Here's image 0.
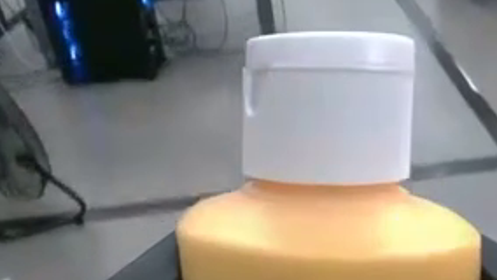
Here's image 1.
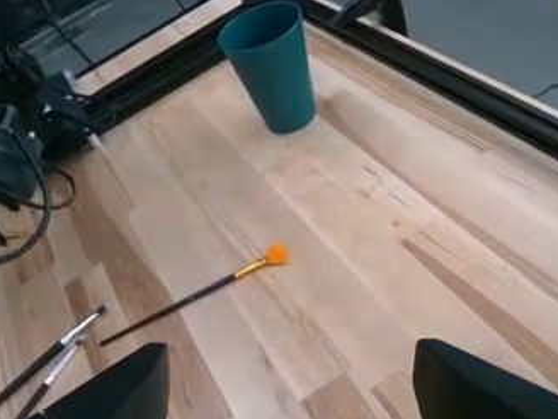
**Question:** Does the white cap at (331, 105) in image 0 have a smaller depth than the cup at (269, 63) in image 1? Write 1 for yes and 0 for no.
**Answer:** 1

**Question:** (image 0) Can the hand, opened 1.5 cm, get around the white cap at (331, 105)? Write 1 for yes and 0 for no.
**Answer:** 0

